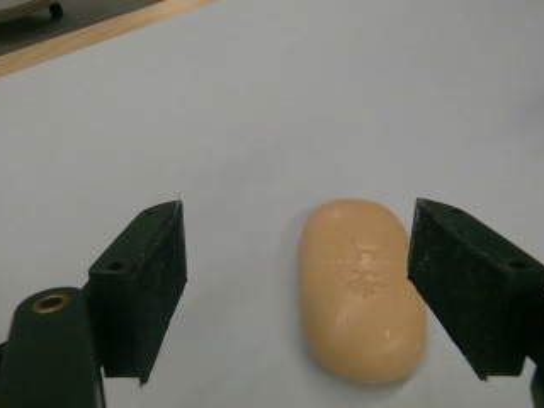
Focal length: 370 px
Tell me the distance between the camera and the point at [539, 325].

Estimated at 7.0 cm.

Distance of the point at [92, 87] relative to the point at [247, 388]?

I get 25.8 cm.

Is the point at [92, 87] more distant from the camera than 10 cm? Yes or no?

Yes

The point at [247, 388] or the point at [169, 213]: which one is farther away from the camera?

The point at [247, 388] is more distant.

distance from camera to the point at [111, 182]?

Maybe 23.5 cm.

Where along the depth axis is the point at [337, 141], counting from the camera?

Approximately 25.2 cm.

